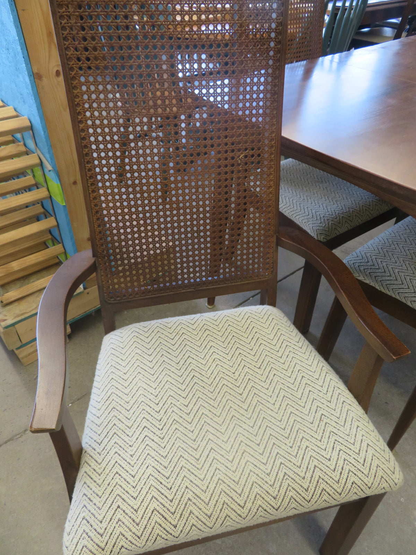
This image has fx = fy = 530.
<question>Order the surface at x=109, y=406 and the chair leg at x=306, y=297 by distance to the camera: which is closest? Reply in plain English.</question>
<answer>Comparing the surface at x=109, y=406 with the chair leg at x=306, y=297, the nearer to the camera is the surface at x=109, y=406.</answer>
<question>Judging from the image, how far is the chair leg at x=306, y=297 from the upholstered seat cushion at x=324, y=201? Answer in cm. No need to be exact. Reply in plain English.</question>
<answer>As the crow flies, the chair leg at x=306, y=297 to the upholstered seat cushion at x=324, y=201 is 33cm.</answer>
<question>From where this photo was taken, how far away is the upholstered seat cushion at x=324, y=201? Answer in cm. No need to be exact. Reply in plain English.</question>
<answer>From the lens, the upholstered seat cushion at x=324, y=201 is about 175cm away.</answer>
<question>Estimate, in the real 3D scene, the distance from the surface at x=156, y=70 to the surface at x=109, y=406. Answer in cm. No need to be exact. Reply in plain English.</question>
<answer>Going straight from the surface at x=156, y=70 to the surface at x=109, y=406 covers 78cm.</answer>
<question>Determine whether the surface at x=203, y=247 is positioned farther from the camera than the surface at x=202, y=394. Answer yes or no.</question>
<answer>Yes</answer>
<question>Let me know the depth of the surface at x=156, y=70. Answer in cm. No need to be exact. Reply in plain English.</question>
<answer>The surface at x=156, y=70 is at a depth of 123cm.</answer>
